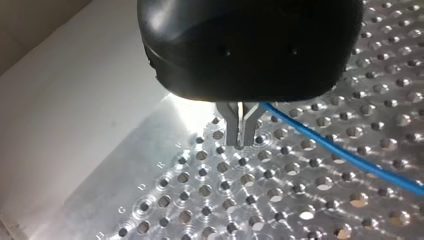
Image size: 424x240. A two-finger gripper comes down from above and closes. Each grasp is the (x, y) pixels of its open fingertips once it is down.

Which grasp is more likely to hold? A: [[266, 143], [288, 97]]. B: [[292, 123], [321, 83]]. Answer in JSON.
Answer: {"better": "A", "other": "slips"}

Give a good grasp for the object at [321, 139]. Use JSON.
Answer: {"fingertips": [[267, 141], [298, 100]]}

